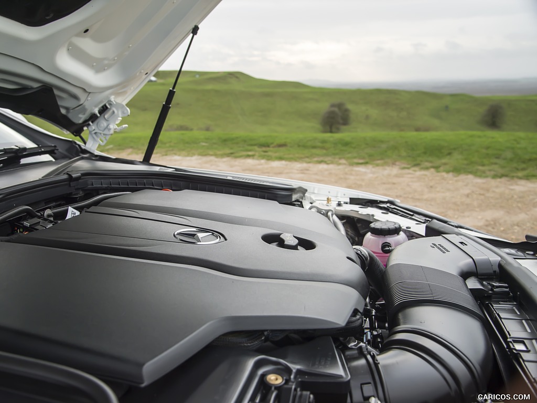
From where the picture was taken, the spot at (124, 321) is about 0.90 m away.
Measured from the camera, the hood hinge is 1.60 m away.
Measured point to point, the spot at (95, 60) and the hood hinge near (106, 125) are 0.25 m apart.
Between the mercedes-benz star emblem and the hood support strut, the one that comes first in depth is the mercedes-benz star emblem.
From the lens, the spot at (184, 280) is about 0.97 m away.
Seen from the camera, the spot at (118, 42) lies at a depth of 1.38 m.
